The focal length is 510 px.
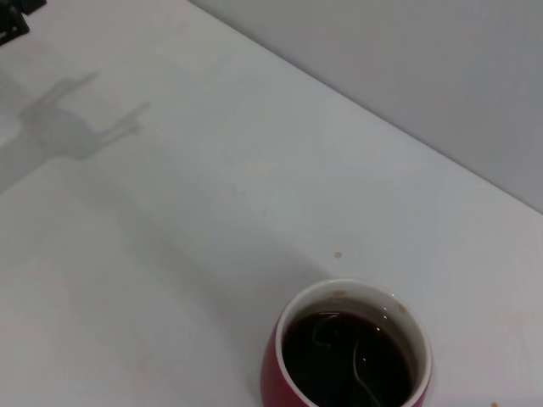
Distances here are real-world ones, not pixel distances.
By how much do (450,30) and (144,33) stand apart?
32.3 cm

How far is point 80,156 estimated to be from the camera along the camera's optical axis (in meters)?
0.44

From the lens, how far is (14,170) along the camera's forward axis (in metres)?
0.43

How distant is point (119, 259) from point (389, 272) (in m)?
0.20

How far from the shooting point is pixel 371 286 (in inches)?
11.12

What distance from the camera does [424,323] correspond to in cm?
36.4

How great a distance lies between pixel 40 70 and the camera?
507 millimetres

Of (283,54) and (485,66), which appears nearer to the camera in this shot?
(485,66)

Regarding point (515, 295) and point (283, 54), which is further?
point (283, 54)

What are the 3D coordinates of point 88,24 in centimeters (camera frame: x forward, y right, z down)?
(55.4, -20.1, -19.3)

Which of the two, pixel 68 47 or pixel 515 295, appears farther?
pixel 68 47

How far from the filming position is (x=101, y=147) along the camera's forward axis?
0.45 metres

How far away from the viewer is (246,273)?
0.38 meters

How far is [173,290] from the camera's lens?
372mm

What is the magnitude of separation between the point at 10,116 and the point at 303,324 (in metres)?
0.34

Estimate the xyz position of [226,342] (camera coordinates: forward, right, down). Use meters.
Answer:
(0.350, -0.034, 0.094)

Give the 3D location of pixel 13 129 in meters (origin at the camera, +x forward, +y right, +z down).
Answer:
(0.459, -0.233, -0.067)

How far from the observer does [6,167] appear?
0.43 m

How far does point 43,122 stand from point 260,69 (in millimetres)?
211

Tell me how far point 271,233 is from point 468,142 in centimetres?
18.1

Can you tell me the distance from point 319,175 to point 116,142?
0.18 meters
